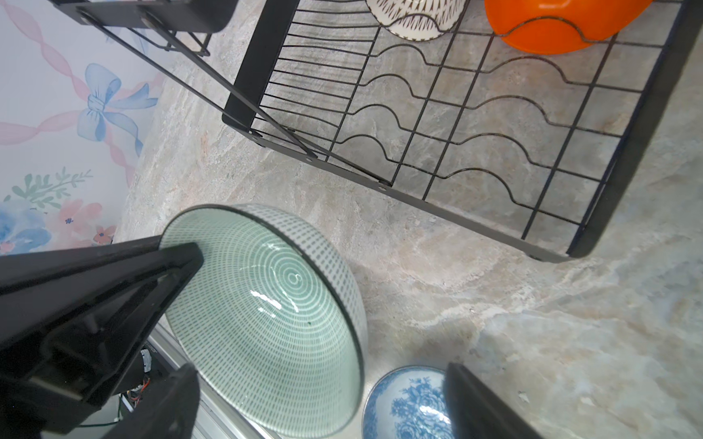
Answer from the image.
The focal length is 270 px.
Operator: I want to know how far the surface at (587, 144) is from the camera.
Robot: 26.4 cm
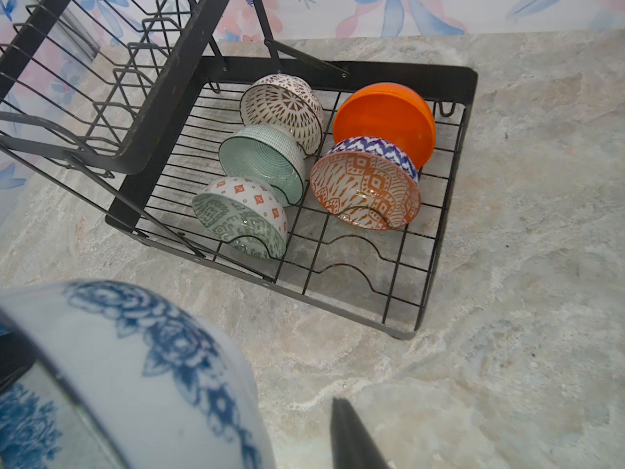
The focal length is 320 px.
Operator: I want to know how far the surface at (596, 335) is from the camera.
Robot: 32.0 cm
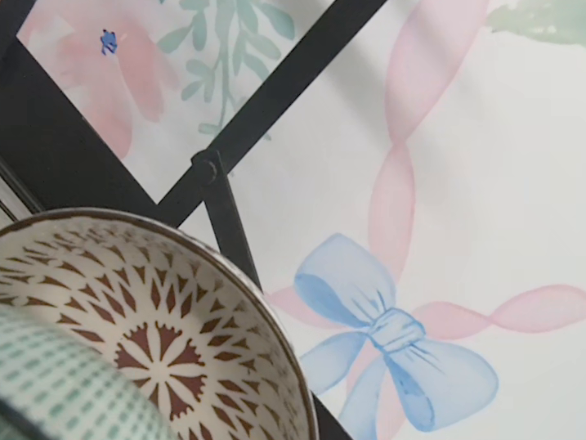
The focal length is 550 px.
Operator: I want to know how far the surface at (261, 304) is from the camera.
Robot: 12.9 cm
